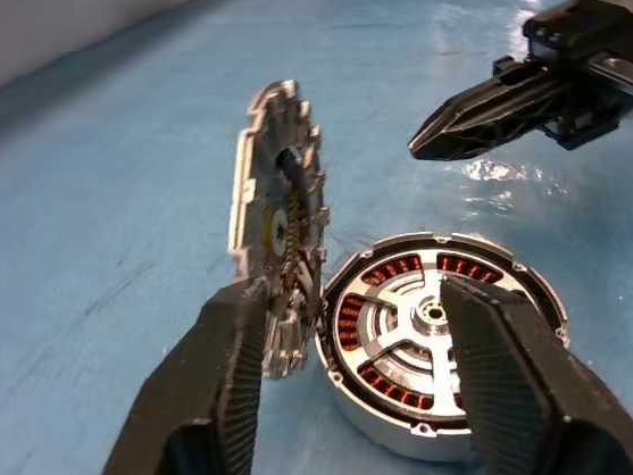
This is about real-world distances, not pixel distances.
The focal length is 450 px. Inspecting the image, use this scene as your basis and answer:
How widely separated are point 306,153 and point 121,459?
119mm

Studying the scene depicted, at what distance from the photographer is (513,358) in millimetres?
71

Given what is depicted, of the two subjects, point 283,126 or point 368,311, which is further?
point 368,311

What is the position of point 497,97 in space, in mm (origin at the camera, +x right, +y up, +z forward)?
(85, 66, 212)

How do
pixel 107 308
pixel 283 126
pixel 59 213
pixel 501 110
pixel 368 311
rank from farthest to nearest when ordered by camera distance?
pixel 59 213 > pixel 107 308 > pixel 501 110 > pixel 368 311 > pixel 283 126

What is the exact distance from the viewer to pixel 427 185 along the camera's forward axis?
0.941ft

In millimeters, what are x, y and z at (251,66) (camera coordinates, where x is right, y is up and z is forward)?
(-68, 180, 478)

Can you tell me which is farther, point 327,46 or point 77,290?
point 327,46

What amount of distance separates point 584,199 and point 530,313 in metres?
0.22

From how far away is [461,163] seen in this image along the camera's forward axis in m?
0.30

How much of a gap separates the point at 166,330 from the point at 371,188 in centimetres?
15.2

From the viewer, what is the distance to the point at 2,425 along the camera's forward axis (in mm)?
195

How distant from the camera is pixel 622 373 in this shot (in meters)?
0.18

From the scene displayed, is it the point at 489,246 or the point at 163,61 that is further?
the point at 163,61

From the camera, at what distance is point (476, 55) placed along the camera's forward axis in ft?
1.42

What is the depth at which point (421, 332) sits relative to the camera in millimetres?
172

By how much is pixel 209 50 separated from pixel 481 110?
1.350 ft

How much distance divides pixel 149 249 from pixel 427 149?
6.85 inches

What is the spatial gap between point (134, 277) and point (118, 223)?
6.1 centimetres

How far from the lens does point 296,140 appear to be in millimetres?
151

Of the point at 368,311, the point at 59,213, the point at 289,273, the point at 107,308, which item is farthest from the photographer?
the point at 59,213

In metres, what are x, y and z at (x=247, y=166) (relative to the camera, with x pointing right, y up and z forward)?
(-0.018, 0.019, 0.119)

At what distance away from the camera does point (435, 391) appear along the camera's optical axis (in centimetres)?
15.4
